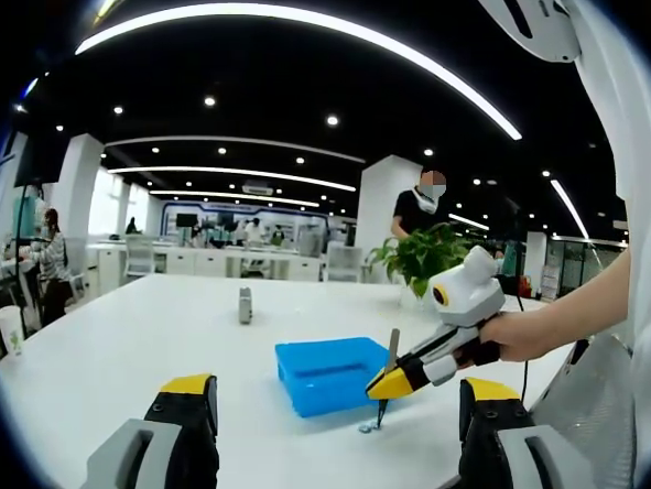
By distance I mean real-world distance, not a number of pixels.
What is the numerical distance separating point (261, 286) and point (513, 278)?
184.6 cm

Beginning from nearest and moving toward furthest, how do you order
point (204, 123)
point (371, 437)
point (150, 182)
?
point (371, 437), point (204, 123), point (150, 182)

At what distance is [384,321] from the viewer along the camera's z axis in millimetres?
650

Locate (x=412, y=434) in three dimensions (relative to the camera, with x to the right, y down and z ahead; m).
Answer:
(0.098, 0.217, 0.187)

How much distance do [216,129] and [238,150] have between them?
92.4cm

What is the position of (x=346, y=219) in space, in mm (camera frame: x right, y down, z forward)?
(481, -575, 5356)

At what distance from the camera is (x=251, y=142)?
143.78 inches

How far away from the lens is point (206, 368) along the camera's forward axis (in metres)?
0.294

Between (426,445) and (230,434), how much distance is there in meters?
0.216

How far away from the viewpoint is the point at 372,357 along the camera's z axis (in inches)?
13.78

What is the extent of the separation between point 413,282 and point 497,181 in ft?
13.582

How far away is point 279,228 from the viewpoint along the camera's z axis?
5.318m

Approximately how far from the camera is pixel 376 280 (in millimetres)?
2937

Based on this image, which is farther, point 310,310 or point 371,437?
point 310,310

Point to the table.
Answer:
(87, 333)

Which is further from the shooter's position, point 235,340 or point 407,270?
point 407,270

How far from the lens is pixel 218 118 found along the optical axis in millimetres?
2858

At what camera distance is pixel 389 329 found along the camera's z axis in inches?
22.50
